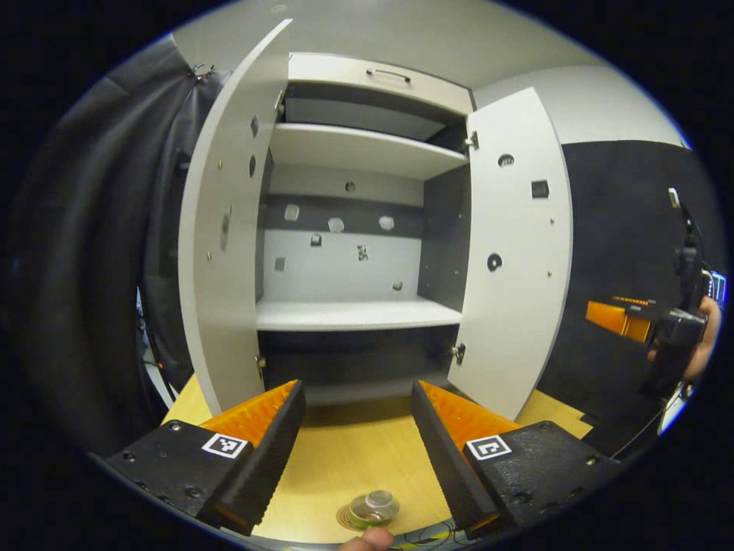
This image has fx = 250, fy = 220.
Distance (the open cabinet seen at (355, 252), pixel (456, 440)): 636 mm.
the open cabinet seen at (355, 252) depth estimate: 688 mm.
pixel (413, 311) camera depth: 549 mm.
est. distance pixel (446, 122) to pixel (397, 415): 891 mm.
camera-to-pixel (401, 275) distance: 747 mm.
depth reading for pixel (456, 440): 74 mm.
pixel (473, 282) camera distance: 486 mm.
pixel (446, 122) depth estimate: 528 mm.
